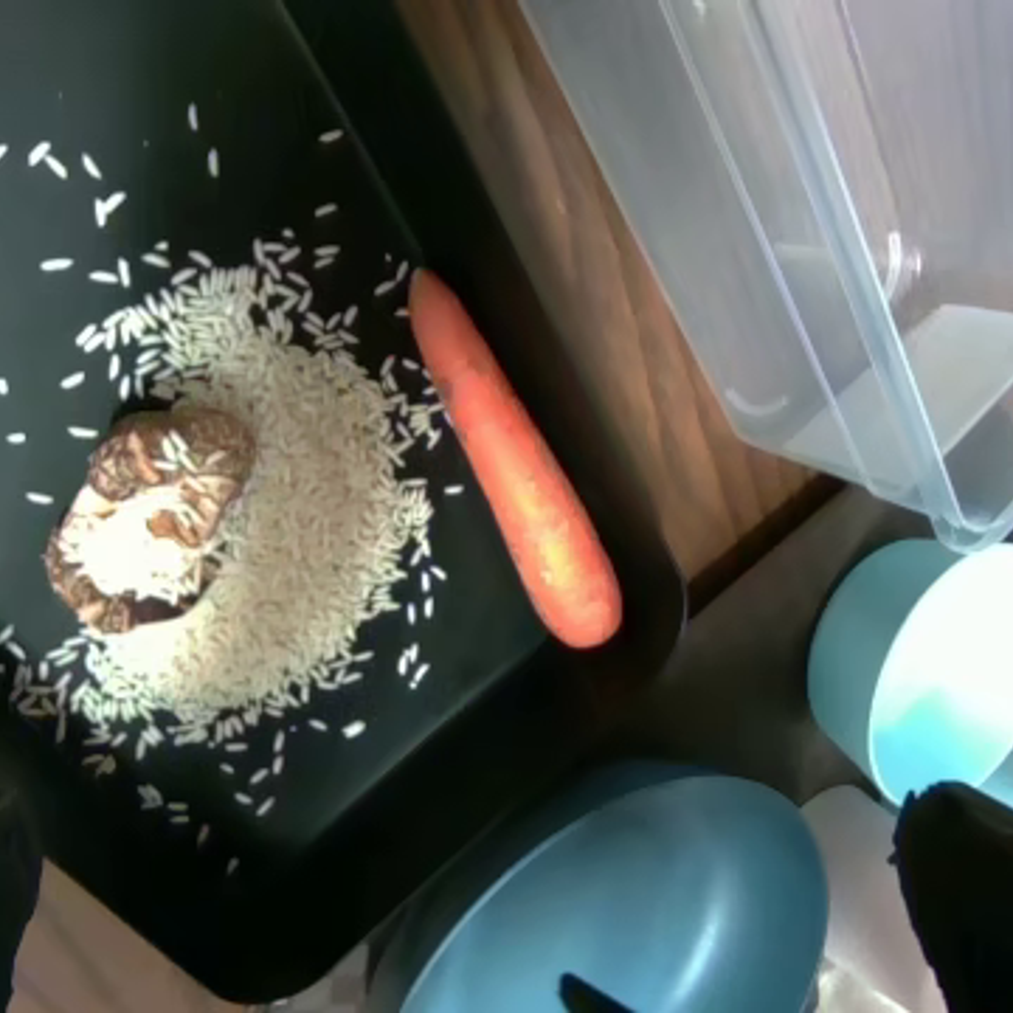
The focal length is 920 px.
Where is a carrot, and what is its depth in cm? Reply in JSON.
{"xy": [544, 524], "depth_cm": 28.7}
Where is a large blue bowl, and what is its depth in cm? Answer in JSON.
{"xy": [657, 896], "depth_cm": 39.5}
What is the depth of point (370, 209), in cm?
25.8
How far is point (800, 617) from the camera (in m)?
0.391
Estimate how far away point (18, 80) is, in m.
0.211
